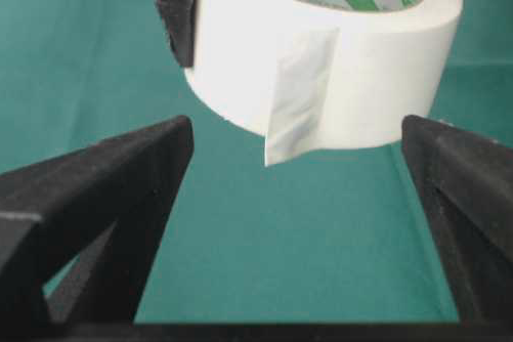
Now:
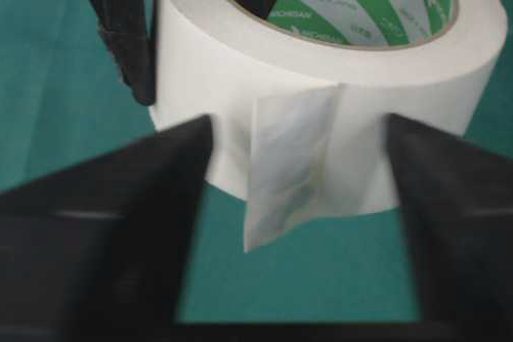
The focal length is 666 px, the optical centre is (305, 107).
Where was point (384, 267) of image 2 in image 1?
[375, 248]
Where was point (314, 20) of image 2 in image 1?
hidden
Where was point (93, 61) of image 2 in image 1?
[121, 85]
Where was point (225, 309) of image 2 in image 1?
[237, 280]
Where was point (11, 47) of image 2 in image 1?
[49, 73]
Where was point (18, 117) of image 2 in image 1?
[57, 128]
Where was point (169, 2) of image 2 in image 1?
out of view
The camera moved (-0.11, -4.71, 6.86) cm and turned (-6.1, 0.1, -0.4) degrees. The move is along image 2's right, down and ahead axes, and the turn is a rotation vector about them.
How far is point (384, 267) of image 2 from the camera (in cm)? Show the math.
Same point in image 1: (375, 248)
Lens distortion: small
With the camera's turn undone = (375, 248) rotated by (6.1, -0.1, 0.4) degrees = (372, 176)
Disparity in y = 176 - 267 = -91 px
Pixels from centre = 176 - 107 = 69 px
Depth = (focal length * move down - pixels from centre * move ahead) / disparity = (666 * (-4.71) - 69 * 6.86) / (-91) = (-3136.86 - 473.34) / (-91) = -3610.2 / (-91) = 39.7 cm
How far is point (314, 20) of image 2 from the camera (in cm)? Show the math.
Same point in image 1: hidden, so can't triangulate
Estimated depth ≈ 25.9 cm
